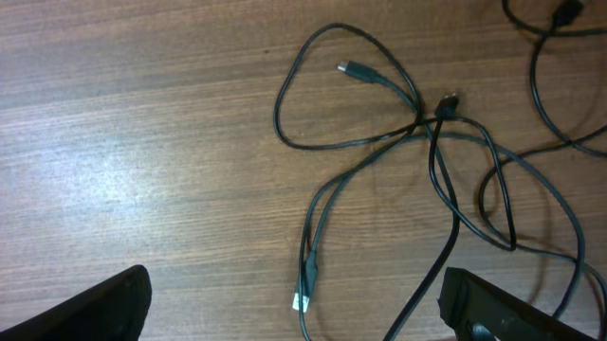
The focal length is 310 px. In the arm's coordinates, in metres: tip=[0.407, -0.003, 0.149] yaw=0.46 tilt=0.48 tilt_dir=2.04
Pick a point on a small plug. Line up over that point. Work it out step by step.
Small plug: pixel (448, 104)
Spot straight below the gripper: (302, 222)
Offset right in the picture ≈ 0.114 m
Offset up in the picture ≈ 0.094 m
Picture right, in the arm's axes = (cos(yaw), sin(yaw)) = (cos(0.46), sin(0.46)) = (0.896, 0.444)
Picture up, in the arm's axes = (-sin(yaw), cos(yaw)) = (-0.444, 0.896)
Move = offset right * picture right + offset up * picture up = 0.114 * (0.896, 0.444) + 0.094 * (-0.444, 0.896) = (0.060, 0.135) m
New position = tip + move = (0.407, -0.003) + (0.060, 0.135) = (0.467, 0.132) m
Length of the move = sqrt(0.060^2 + 0.135^2) = 0.148 m
Lined up already (within 0.02 m)? 0.148 >= 0.02, so no
